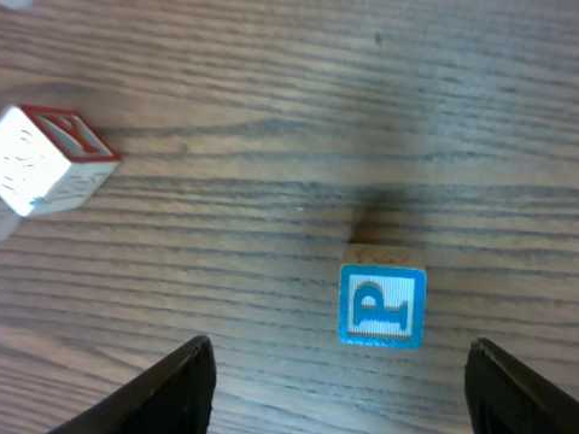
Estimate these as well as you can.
<question>Would shifting the pale cream wooden cube located at (40, 157) a little to the left in the picture bring it closer to the blue-lettered cream block located at (382, 281) there?
1: yes
2: no</question>
<answer>2</answer>
<question>If I put my fingers on the left side of the blue-lettered cream block located at (382, 281), from the camera's view, are they between the blue-lettered cream block located at (382, 281) and the pale cream wooden cube located at (40, 157)?
1: no
2: yes</question>
<answer>2</answer>
